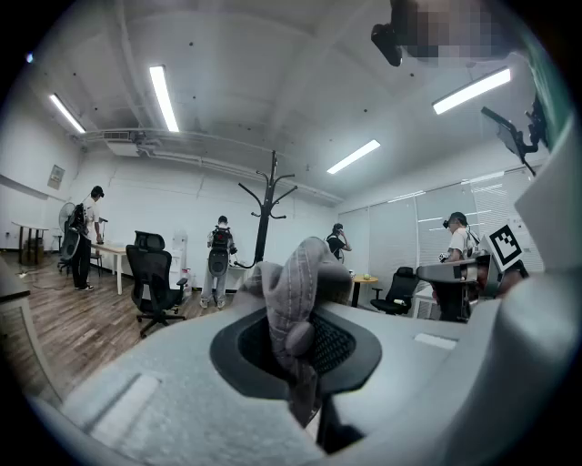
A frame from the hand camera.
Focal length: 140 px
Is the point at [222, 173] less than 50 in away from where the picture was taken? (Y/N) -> N
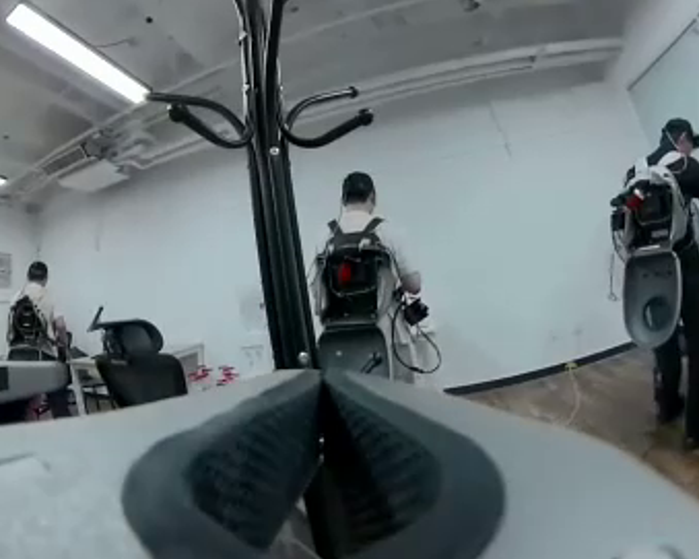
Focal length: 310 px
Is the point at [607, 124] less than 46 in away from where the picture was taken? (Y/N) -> N
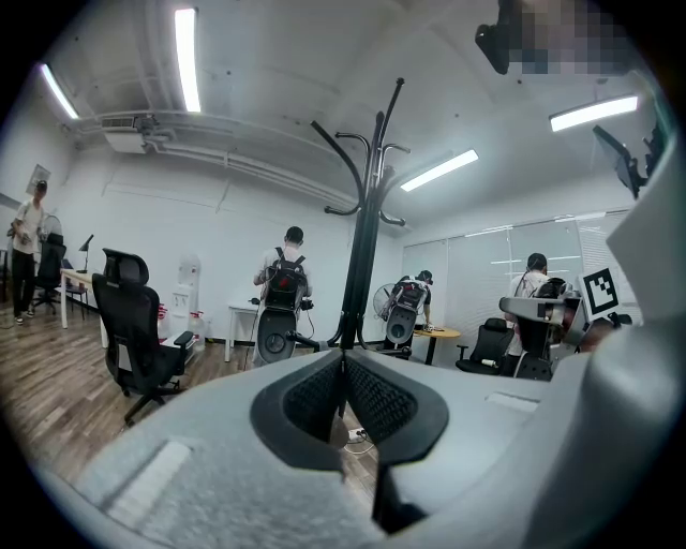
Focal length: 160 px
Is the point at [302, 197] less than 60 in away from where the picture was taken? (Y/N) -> N
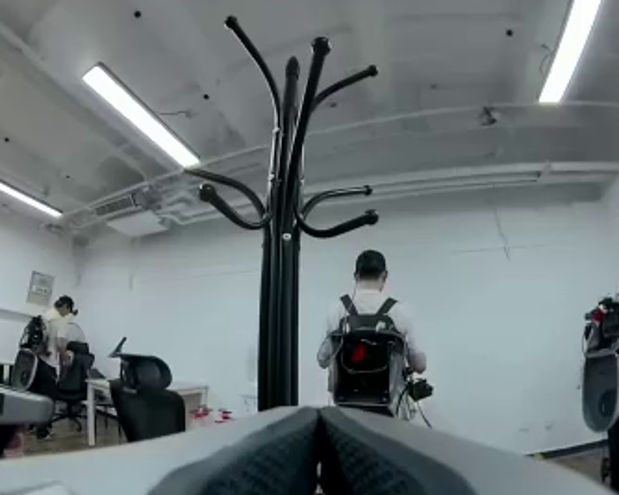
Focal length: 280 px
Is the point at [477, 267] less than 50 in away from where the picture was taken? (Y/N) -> N
